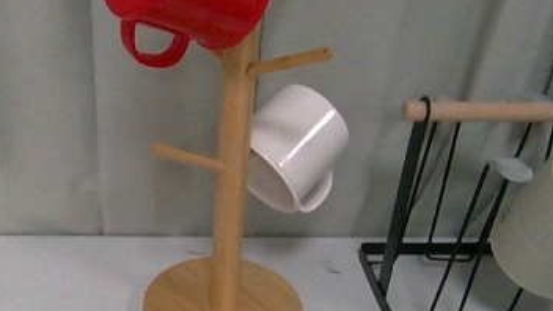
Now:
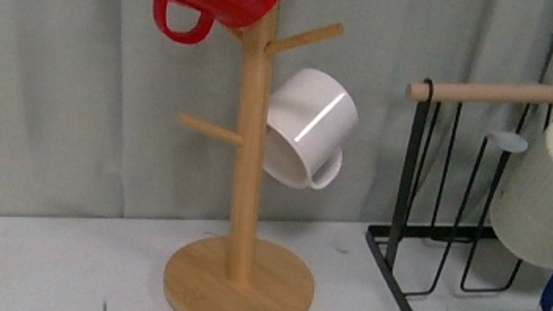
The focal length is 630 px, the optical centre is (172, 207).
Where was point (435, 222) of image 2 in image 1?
[433, 238]
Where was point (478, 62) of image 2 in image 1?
[480, 70]
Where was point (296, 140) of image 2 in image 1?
[281, 165]
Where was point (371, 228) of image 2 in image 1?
[364, 246]
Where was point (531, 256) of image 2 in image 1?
[535, 287]
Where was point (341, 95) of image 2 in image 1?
[331, 113]
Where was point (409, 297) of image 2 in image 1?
out of view
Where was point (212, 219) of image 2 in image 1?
[196, 235]
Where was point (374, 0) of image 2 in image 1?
[367, 10]
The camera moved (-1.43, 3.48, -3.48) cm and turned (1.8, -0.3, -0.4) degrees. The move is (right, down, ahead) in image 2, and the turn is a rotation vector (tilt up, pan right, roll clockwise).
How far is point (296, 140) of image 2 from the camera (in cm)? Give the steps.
Same point in image 1: (281, 165)
Lens distortion: small
With the camera's turn undone = (281, 165) rotated by (-1.8, 0.3, 0.4) degrees = (284, 186)
Disparity in y = 186 - 140 = 46 px
Pixels from centre = 186 - 207 = -21 px
Depth = (focal length × move down - pixels from centre × move ahead) / disparity = (630 × 3.48 - (-21) × (-3.48)) / 46 = (2192.4 - 73.08) / 46 = 2119.32 / 46 = 46.1 cm
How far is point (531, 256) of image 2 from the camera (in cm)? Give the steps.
Same point in image 1: (535, 287)
Lens distortion: small
With the camera's turn undone = (535, 287) rotated by (-1.8, 0.3, 0.4) degrees = (540, 310)
Disparity in y = 310 - 256 = 54 px
Pixels from centre = 310 - 207 = 103 px
Depth = (focal length × move down - pixels from centre × move ahead) / disparity = (630 × 3.48 - 103 × (-3.48)) / 54 = (2192.4 - (-358.44)) / 54 = 2550.84 / 54 = 47.2 cm
